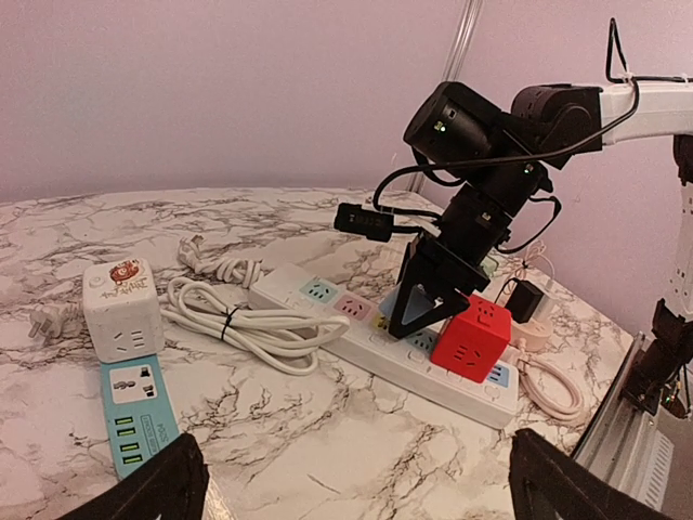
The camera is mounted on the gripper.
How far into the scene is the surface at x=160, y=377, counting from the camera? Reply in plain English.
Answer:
24.1 cm or so.
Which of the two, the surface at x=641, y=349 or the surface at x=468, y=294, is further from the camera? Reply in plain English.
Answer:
The surface at x=641, y=349.
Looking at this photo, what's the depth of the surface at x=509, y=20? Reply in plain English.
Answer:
About 74.7 cm.
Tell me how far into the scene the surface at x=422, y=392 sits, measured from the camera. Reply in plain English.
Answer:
Depth: 33.6 cm.
